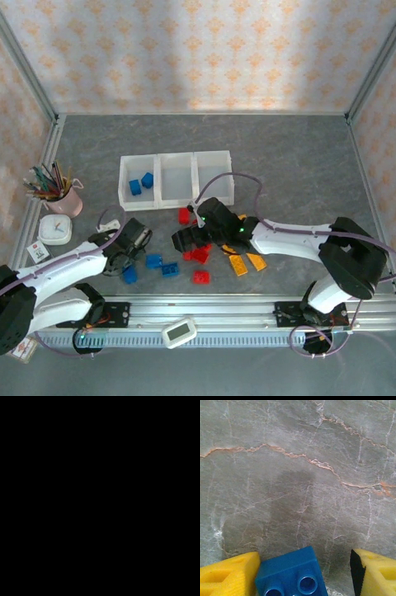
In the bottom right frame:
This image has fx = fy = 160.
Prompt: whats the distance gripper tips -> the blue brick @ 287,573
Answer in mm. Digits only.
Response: 21

